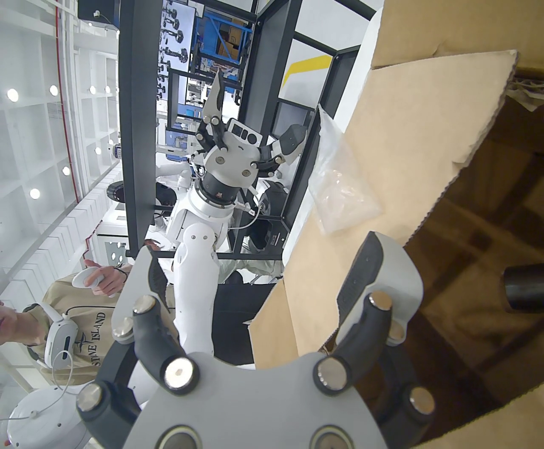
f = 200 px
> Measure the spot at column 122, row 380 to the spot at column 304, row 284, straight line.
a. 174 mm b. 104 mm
a
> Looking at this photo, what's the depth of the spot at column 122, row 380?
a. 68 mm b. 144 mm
a
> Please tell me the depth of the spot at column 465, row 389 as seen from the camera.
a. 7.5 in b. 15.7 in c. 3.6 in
a
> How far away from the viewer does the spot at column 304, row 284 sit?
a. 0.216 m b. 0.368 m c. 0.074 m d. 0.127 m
a
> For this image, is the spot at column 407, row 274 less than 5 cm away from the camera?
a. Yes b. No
b
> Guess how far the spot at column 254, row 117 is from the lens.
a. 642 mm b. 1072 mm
a
